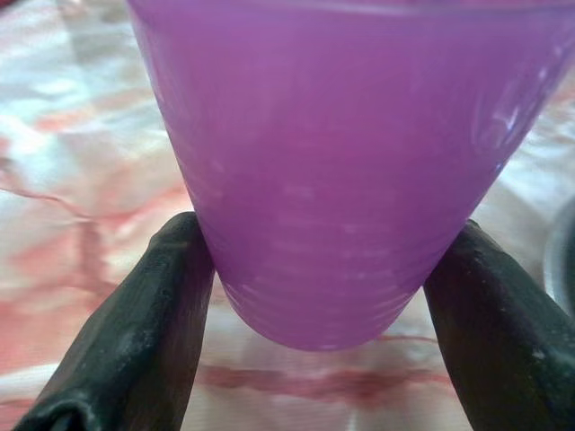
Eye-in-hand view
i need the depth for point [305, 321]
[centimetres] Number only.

8.0

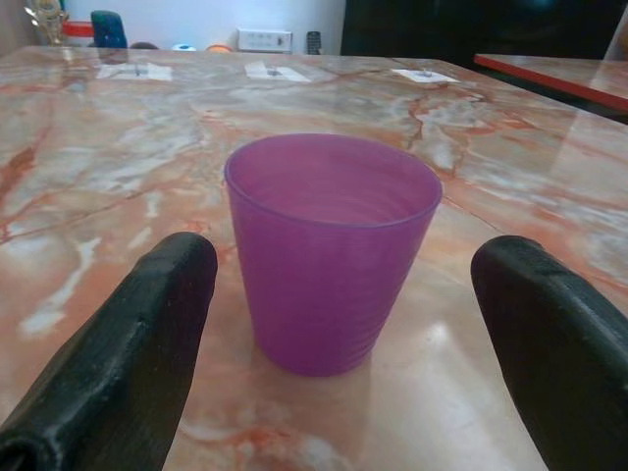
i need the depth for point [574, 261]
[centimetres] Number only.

24.9

